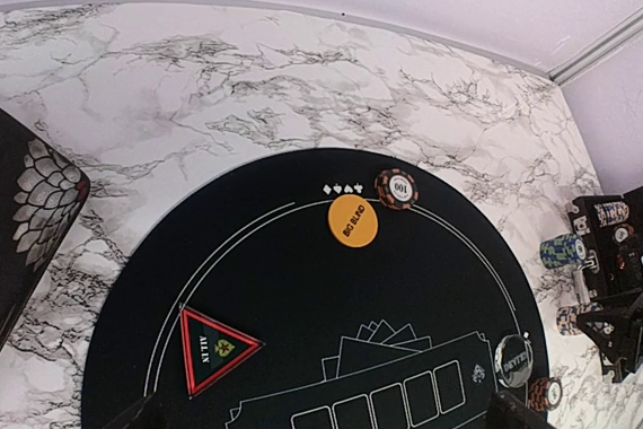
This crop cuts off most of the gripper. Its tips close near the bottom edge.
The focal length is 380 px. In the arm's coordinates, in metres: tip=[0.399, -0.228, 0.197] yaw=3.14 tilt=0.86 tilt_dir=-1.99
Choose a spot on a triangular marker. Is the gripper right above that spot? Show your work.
Triangular marker: at (216, 348)
Spot straight below the gripper: (217, 376)
Error right in the image: about -0.002 m
Error up in the image: about 0.020 m
Image right, in the arm's axes = (cos(yaw), sin(yaw)) = (cos(3.14), sin(3.14)) = (-1.000, 0.002)
Image up, in the arm's axes = (-sin(yaw), cos(yaw)) = (-0.002, -1.000)
Move = error right * image right + error up * image up = -0.002 * (-1.000, 0.002) + 0.020 * (-0.002, -1.000) = (0.002, -0.020) m
New position = tip + move = (0.399, -0.228) + (0.002, -0.020) = (0.401, -0.248) m
Length of the move = sqrt(0.002^2 + (-0.020)^2) = 0.02010 m
Lined up (within 0.02 m)? 0.02010 >= 0.02, so no
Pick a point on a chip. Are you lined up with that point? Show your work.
Chip: at (396, 187)
Spot straight below the gripper: (217, 376)
Error right in the image: about 0.155 m
Error up in the image: about 0.166 m
Image right, in the arm's axes = (cos(yaw), sin(yaw)) = (cos(3.14), sin(3.14)) = (-1.000, 0.002)
Image up, in the arm's axes = (-sin(yaw), cos(yaw)) = (-0.002, -1.000)
Move = error right * image right + error up * image up = 0.155 * (-1.000, 0.002) + 0.166 * (-0.002, -1.000) = (-0.155, -0.166) m
New position = tip + move = (0.399, -0.228) + (-0.155, -0.166) = (0.244, -0.394) m
Length of the move = sqrt((-0.155)^2 + (-0.166)^2) = 0.227 m
Lined up (within 0.02 m)? 0.227 >= 0.02, so no
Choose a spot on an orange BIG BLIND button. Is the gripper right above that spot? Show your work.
Orange BIG BLIND button: at (351, 216)
Spot straight below the gripper: (217, 376)
Error right in the image: about 0.111 m
Error up in the image: about 0.136 m
Image right, in the arm's axes = (cos(yaw), sin(yaw)) = (cos(3.14), sin(3.14)) = (-1.000, 0.002)
Image up, in the arm's axes = (-sin(yaw), cos(yaw)) = (-0.002, -1.000)
Move = error right * image right + error up * image up = 0.111 * (-1.000, 0.002) + 0.136 * (-0.002, -1.000) = (-0.111, -0.136) m
New position = tip + move = (0.399, -0.228) + (-0.111, -0.136) = (0.288, -0.364) m
Length of the move = sqrt((-0.111)^2 + (-0.136)^2) = 0.176 m
Lined up (within 0.02 m)? 0.176 >= 0.02, so no
